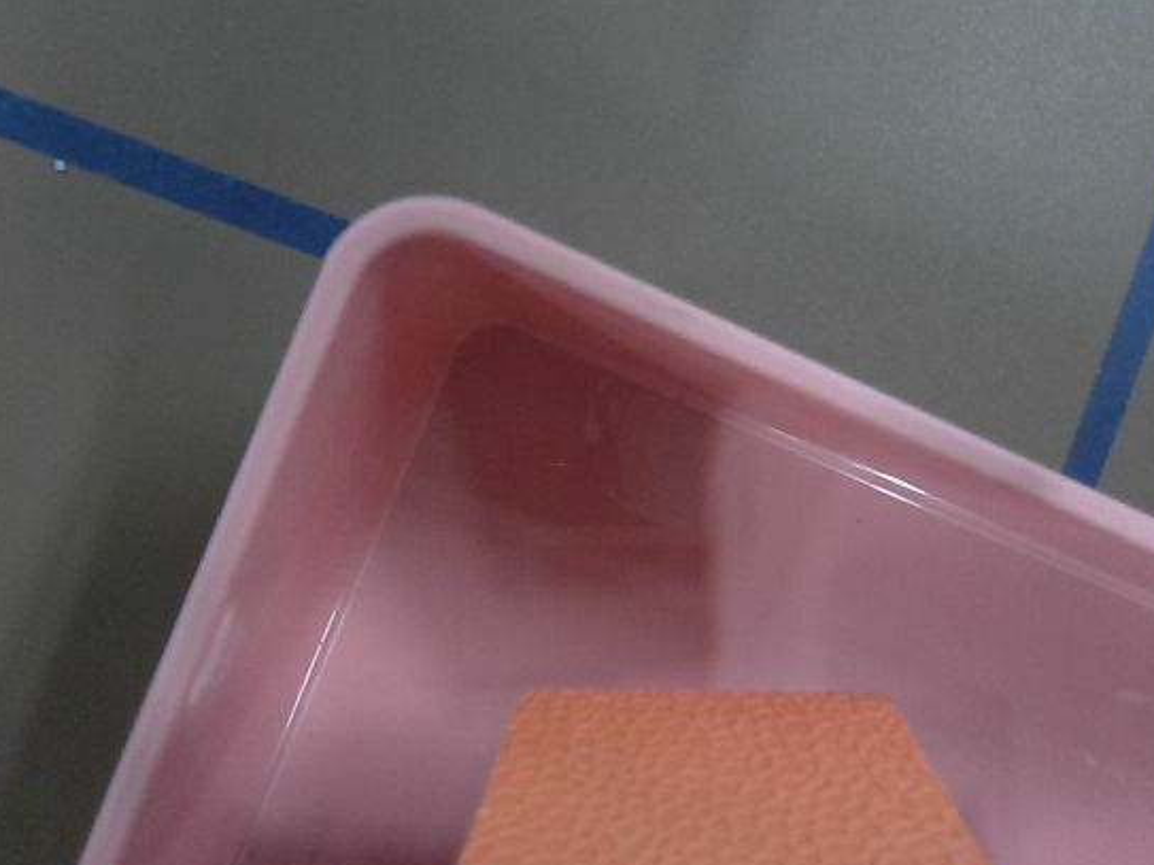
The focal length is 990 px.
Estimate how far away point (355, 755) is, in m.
0.226
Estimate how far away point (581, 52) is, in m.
0.218
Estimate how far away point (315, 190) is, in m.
0.215
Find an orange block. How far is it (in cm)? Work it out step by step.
Position in the image: (651, 812)
Edges: (479, 810), (955, 810)
Span in pixels = 955 − 479 = 476 px
Actual span ≈ 5.6 cm
Depth = focal length × actual span ÷ span in pixels = 990 × 5.6 ÷ 476 = 11.6 cm
